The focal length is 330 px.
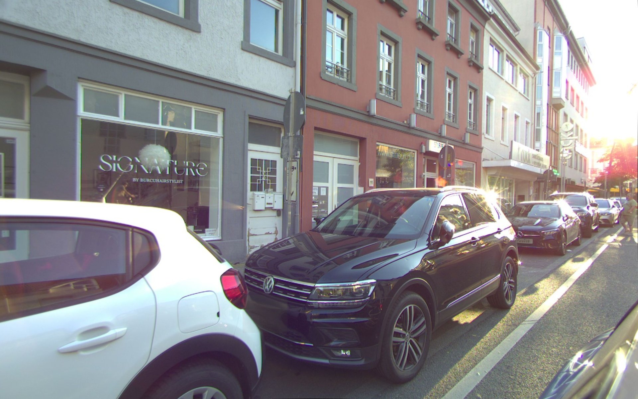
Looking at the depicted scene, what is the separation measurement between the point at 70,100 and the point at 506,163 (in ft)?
54.5

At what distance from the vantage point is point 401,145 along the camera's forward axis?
36.5 feet

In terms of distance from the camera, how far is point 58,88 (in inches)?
186

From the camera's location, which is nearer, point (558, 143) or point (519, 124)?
point (519, 124)

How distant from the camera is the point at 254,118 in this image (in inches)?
285

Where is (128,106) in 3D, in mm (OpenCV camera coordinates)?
(-3100, -1421, 5474)

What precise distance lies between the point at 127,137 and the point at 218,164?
16.8 feet

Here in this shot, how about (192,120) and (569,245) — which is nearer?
(192,120)

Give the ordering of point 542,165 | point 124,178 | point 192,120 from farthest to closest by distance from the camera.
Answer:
point 542,165 → point 124,178 → point 192,120

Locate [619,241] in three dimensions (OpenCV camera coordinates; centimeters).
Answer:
(1035, 148, 1120)

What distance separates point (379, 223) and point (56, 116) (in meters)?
4.82

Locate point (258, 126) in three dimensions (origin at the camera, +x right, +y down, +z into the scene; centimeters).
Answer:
(-125, -147, 729)

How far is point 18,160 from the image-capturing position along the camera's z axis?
4.88 metres

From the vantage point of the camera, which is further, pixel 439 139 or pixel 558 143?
pixel 558 143

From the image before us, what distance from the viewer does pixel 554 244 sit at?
8668 mm

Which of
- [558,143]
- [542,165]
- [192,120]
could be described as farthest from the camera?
[558,143]

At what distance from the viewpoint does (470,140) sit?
14.9 m

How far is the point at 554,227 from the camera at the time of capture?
8801mm

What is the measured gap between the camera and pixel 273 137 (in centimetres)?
827

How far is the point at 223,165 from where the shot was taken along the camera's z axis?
6.64 metres

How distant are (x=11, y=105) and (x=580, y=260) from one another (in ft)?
38.2

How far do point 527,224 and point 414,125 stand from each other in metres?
4.50

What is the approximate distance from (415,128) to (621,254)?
21.5 feet
